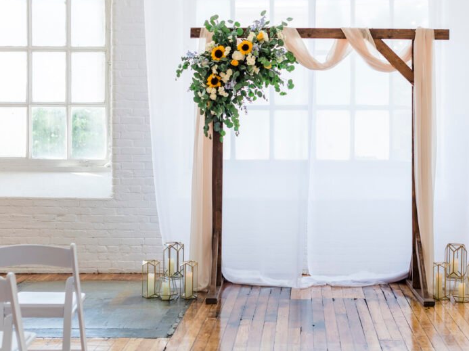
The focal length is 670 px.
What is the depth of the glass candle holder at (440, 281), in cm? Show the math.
Endpoints: (438, 262), (440, 300)
True size ≈ 28.8 cm
Size in the image = sqrt((440 - 438)^2 + (300 - 262)^2) = 38 px
Depth = focal length * true size / size in the image = 670 * 28.8 / 38 = 507.8 cm
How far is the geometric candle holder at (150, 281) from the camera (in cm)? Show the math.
Endpoints: (150, 259), (151, 298)
True size ≈ 29.2 cm
Size in the image = sqrt((151 - 150)^2 + (298 - 259)^2) = 39 px
Depth = focal length * true size / size in the image = 670 * 29.2 / 39 = 501.6 cm
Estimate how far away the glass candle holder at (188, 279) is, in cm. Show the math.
Endpoints: (190, 260), (188, 299)
True size ≈ 29.4 cm
Size in the image = sqrt((190 - 188)^2 + (299 - 260)^2) = 39 px
Depth = focal length * true size / size in the image = 670 * 29.4 / 39 = 505.1 cm
